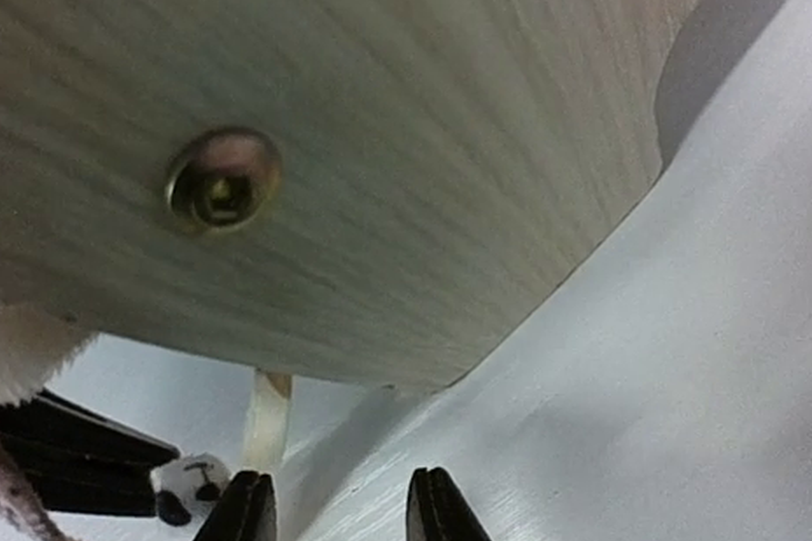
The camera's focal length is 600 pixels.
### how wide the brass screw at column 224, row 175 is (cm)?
1.1 cm

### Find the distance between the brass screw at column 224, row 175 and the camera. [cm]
5.6 cm

